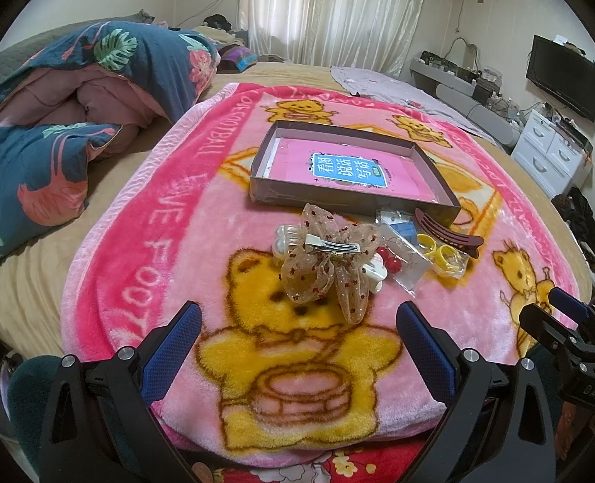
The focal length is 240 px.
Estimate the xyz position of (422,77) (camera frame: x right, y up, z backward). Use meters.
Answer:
(1.530, 2.000, -2.095)

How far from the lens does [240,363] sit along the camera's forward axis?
6.82 inches

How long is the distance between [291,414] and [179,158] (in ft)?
1.379

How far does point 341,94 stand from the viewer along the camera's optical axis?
0.710 metres

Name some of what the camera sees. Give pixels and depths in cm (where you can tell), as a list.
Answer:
- beige mesh bow clip (325, 264)
- shallow grey box (259, 175)
- pink bear blanket (174, 210): 28.5 cm
- folded floral quilt (66, 121)

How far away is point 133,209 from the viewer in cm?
27.7

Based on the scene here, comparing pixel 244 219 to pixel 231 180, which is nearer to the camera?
pixel 244 219

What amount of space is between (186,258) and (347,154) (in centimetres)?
34.0

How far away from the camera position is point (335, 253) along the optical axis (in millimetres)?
193

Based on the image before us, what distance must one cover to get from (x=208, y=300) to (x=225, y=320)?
0.089 ft

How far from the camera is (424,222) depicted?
0.278 m

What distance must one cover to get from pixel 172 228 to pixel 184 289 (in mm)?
92

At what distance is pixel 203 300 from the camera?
0.672 feet

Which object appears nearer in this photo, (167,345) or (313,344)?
(167,345)

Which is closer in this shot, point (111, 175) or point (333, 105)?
point (111, 175)

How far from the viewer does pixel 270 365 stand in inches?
6.93

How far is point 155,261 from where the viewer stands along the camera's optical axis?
0.235 metres

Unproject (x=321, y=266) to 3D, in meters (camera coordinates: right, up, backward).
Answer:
(0.019, -0.020, -0.190)
